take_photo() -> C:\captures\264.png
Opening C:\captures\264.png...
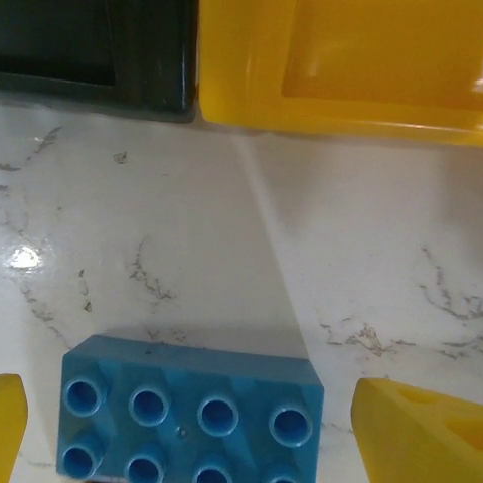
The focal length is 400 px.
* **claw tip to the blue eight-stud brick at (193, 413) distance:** 0.004 m.
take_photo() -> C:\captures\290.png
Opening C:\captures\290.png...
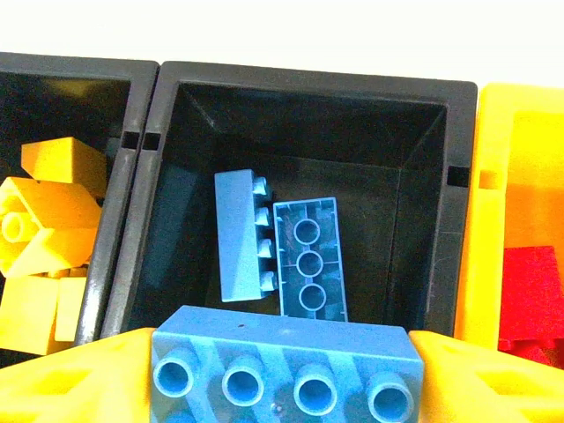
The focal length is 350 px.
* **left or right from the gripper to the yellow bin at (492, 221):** Right.
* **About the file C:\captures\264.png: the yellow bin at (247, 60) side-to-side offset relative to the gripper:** Right by 0.010 m.
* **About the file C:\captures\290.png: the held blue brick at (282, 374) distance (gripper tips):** 0.015 m.
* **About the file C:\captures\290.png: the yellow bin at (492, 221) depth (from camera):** 0.111 m.
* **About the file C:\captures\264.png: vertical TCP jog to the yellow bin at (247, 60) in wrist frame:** Up by 0.072 m.
